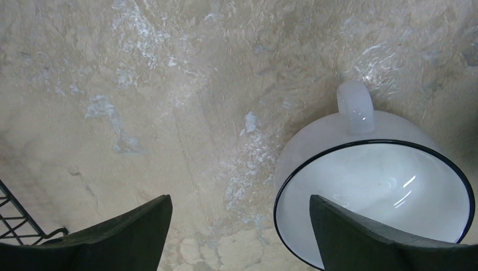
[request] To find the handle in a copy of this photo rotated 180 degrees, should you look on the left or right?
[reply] left
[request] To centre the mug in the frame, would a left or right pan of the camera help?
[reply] right
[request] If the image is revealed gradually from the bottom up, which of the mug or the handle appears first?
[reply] the mug
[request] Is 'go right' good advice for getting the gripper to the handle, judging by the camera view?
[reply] yes
